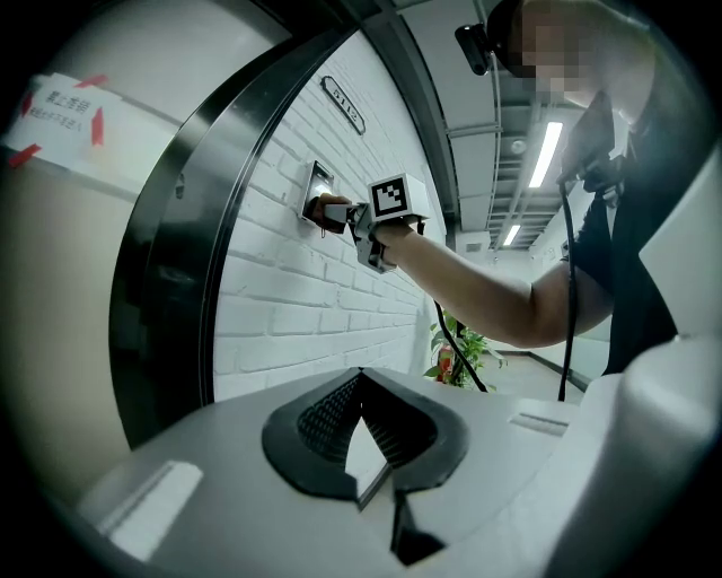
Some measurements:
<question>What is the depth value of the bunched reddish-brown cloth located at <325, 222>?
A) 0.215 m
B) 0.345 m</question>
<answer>B) 0.345 m</answer>
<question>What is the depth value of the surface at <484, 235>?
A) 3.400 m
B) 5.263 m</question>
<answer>A) 3.400 m</answer>
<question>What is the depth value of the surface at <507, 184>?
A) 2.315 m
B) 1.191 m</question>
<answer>A) 2.315 m</answer>
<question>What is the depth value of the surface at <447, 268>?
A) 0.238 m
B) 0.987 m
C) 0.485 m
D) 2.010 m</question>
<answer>A) 0.238 m</answer>
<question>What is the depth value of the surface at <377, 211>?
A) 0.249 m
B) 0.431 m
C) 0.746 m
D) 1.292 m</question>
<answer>A) 0.249 m</answer>
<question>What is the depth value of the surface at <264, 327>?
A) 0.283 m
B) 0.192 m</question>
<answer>A) 0.283 m</answer>
